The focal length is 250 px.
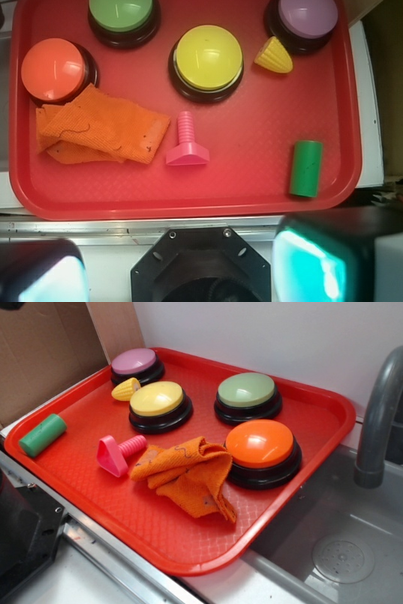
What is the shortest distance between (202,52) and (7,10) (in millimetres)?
280

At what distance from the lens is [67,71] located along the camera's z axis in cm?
26.8

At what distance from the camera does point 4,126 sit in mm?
297

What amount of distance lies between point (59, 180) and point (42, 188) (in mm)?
23

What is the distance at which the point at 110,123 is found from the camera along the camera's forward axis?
278 mm

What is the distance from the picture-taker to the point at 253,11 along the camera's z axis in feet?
1.090

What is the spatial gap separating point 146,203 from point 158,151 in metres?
0.066

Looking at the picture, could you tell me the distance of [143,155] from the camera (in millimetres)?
285

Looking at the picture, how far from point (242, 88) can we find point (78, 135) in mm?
206

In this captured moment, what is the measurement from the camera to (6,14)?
30.1 cm

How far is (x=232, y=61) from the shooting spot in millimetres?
287

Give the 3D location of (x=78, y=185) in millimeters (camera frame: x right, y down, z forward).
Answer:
(-152, 42, 292)

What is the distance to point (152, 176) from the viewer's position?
30.1 centimetres

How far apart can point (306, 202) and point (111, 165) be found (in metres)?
0.241

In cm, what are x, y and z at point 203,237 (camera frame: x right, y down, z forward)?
(0.3, 10.0, 28.3)

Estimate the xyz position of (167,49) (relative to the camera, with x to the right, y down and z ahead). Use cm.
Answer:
(-4.4, -13.1, 31.9)

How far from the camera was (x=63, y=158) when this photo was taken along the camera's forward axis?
11.13 inches

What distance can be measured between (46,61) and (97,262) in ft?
0.812
